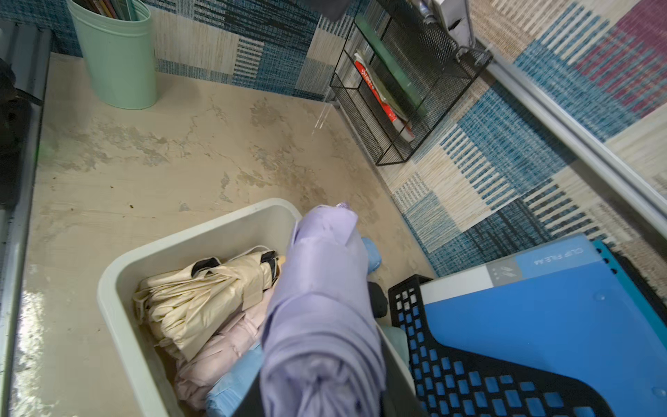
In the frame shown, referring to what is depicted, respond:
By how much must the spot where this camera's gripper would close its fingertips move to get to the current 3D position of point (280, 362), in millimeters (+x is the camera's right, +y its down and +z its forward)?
(-12, -16, -40)

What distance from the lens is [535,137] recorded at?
46.6 cm

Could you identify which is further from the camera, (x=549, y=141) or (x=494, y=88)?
(x=494, y=88)

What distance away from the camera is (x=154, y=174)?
427mm

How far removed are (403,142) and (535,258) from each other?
43.5 cm

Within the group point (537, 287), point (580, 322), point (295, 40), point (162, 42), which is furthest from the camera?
point (295, 40)

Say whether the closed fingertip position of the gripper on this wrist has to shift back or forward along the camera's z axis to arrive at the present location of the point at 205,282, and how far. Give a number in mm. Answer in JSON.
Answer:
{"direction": "forward", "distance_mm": 171}

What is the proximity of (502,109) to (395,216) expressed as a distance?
33.9 centimetres

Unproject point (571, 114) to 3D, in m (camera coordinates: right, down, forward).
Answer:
(0.436, -0.154, 0.421)

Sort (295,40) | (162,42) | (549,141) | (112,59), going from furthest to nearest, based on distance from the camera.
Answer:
1. (295,40)
2. (162,42)
3. (549,141)
4. (112,59)

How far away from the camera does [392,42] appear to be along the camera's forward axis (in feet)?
2.277

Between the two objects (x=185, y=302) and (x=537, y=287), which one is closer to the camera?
(x=185, y=302)

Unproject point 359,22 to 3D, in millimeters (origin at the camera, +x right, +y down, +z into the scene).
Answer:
(76, -437, 597)

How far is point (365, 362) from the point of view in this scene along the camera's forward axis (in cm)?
6.9

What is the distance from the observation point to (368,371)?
0.220 ft

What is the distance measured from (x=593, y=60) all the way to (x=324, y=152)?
1.823 feet

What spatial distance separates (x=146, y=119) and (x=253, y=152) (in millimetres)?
217

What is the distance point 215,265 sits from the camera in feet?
1.035

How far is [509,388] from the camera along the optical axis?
0.924ft

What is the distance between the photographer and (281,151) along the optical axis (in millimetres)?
614

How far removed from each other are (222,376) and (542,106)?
2.097 ft

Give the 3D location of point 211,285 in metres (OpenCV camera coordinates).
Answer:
(-0.136, 0.085, 0.270)

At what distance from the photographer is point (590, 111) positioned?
0.402 m

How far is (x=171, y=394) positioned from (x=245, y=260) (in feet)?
0.492

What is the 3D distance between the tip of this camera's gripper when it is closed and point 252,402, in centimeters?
4.1

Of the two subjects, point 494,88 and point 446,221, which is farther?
point 446,221

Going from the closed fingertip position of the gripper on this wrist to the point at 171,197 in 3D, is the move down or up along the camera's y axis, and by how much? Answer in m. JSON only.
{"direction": "up", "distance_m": 0.066}
